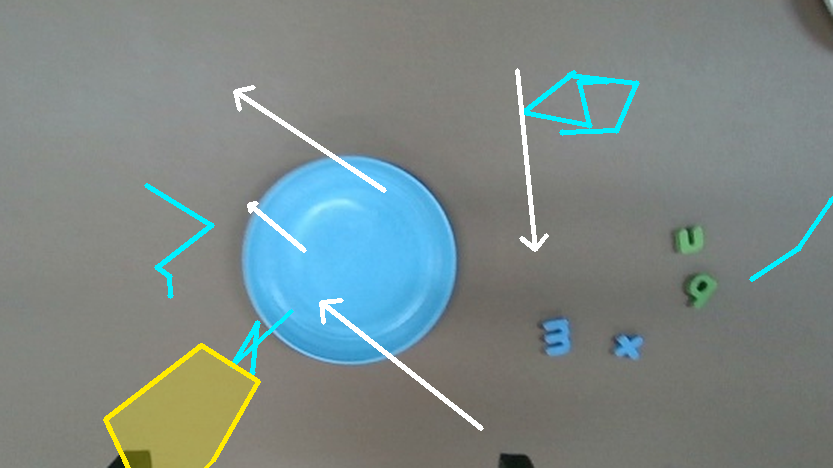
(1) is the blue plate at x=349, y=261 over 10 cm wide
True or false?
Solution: True.
